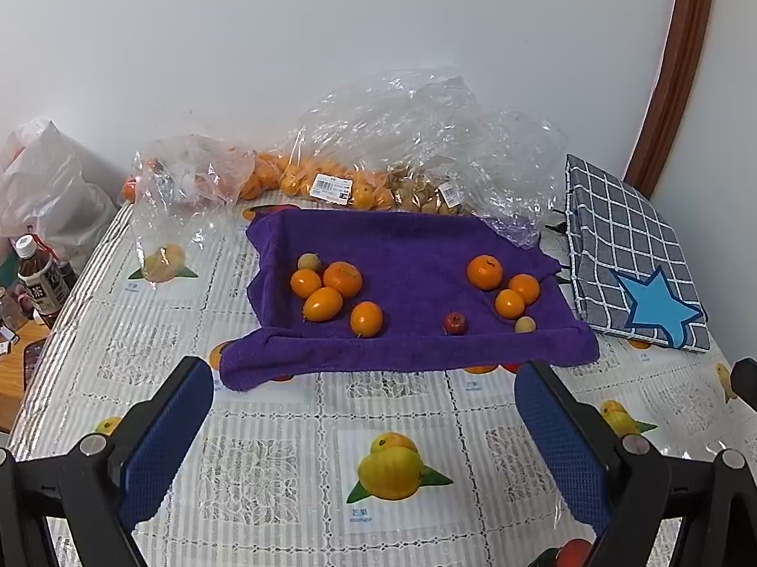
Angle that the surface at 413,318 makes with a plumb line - 90°
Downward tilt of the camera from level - 43°
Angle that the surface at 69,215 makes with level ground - 85°
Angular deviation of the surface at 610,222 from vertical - 66°
